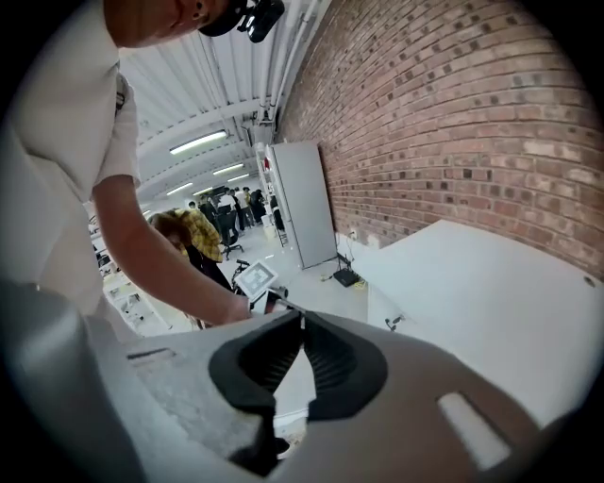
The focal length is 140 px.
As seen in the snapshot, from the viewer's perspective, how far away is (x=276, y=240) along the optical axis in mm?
3283

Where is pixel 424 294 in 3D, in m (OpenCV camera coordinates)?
(0.286, 0.128, 0.264)

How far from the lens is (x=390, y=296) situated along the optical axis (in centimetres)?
29.4

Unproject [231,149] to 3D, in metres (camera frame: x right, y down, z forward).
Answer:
(-2.239, -2.904, 3.894)

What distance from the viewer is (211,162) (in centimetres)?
397.6

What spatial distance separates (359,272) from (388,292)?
0.109m

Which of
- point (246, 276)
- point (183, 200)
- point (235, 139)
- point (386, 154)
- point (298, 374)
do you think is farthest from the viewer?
point (183, 200)

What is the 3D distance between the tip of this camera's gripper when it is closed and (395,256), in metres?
0.449

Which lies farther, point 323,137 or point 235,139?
point 235,139

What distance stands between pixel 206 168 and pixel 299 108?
3.988 m

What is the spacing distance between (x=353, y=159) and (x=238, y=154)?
449.7 cm

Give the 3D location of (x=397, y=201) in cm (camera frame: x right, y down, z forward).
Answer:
(62.3, -25.2, 81.6)

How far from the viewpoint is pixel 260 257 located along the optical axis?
2613 mm

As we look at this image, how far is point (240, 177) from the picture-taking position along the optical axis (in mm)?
4319

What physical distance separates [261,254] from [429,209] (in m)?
2.611

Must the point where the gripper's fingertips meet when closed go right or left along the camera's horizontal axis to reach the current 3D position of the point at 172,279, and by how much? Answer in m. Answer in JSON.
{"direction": "left", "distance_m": 0.203}

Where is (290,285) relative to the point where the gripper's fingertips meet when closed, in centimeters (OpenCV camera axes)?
(-12.7, 47.5, 152.4)

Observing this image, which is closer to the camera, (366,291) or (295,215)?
(366,291)

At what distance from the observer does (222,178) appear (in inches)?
168.37

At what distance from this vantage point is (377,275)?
0.370 metres

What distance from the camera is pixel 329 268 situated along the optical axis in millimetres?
1755

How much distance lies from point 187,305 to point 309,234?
5.152ft

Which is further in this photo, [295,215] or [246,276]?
[295,215]

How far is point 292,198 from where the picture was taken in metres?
1.548

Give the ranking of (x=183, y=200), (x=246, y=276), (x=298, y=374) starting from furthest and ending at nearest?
(x=183, y=200) → (x=298, y=374) → (x=246, y=276)

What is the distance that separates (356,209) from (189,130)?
131.61 inches

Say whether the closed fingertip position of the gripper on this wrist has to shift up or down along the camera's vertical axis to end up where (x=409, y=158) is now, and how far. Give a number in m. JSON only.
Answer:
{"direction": "up", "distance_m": 0.505}
